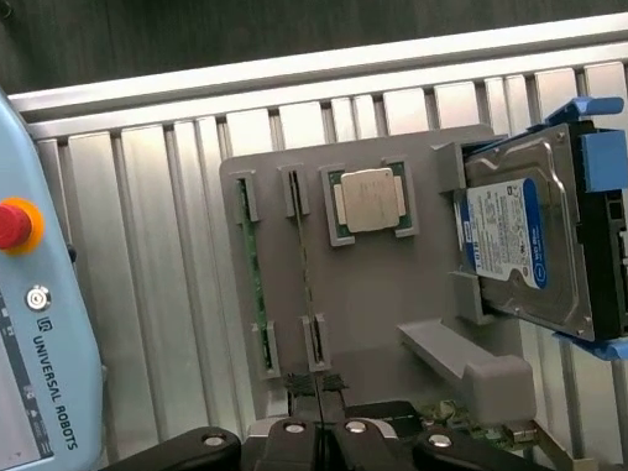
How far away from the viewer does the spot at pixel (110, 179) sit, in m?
About 0.355 m

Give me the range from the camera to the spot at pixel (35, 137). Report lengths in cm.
About 35.0 cm

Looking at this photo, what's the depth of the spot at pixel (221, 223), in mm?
About 363 mm

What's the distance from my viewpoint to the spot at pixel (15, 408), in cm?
About 31.9 cm

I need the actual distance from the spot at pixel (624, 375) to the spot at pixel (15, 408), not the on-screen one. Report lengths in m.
About 0.454 m

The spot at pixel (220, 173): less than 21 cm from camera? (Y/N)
N

